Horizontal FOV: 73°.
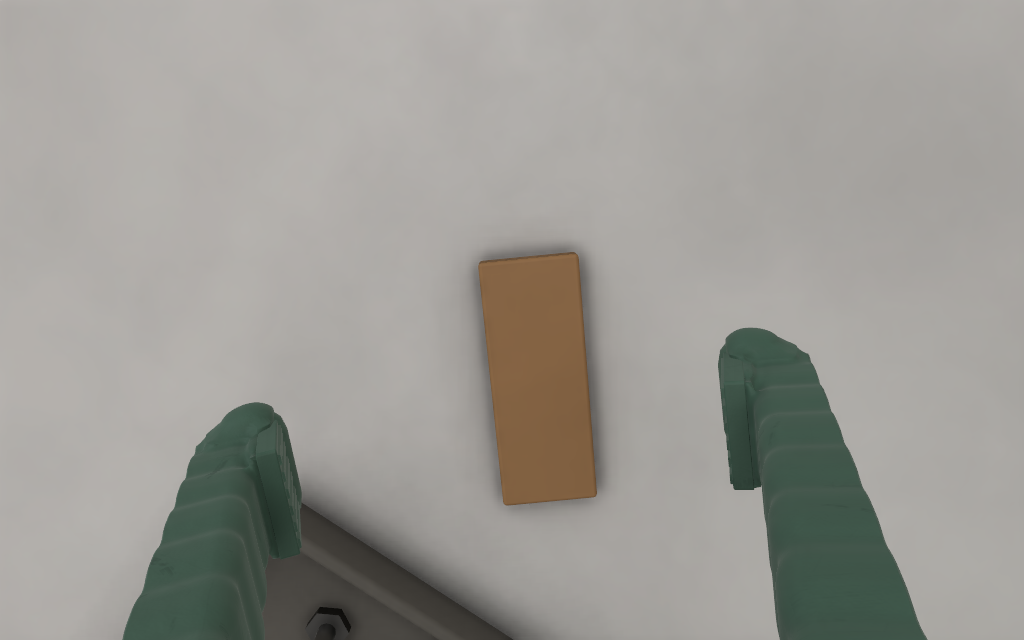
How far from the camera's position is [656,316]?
0.356 metres

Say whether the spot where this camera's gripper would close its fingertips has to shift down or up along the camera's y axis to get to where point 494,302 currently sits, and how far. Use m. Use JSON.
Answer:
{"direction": "up", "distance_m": 0.043}

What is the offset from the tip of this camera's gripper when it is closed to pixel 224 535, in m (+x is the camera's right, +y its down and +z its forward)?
(-0.060, 0.012, -0.084)

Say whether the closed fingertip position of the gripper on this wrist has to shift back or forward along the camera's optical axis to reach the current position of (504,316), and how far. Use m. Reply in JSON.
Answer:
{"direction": "forward", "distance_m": 0.112}

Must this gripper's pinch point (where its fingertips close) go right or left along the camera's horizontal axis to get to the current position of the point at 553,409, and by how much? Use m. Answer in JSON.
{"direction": "right", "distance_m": 0.023}

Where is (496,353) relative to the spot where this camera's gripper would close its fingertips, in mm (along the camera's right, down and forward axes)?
(-6, -17, 115)

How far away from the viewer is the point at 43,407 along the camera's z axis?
1.185 feet

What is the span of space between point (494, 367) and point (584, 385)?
0.154 feet

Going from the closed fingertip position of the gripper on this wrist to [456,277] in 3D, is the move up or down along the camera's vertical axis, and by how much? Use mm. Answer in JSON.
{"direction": "up", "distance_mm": 56}

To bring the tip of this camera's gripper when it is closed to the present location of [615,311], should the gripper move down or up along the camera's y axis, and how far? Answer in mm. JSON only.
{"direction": "up", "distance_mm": 39}

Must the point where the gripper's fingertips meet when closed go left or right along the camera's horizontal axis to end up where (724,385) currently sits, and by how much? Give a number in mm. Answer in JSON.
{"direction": "right", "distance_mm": 60}

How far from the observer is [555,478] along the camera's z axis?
0.360 metres

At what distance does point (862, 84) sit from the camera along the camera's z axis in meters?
0.335

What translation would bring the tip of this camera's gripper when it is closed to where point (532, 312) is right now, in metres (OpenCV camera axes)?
(0.012, -0.038, 0.112)

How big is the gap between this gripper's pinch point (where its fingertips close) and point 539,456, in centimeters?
13.3

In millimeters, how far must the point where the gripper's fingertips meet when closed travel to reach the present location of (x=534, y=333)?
118

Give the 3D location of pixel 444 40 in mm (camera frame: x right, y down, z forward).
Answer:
(-32, -134, 329)

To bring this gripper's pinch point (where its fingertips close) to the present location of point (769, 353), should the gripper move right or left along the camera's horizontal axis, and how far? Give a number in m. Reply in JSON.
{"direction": "right", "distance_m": 0.079}

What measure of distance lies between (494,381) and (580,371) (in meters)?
0.044

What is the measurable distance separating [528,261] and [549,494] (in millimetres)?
124
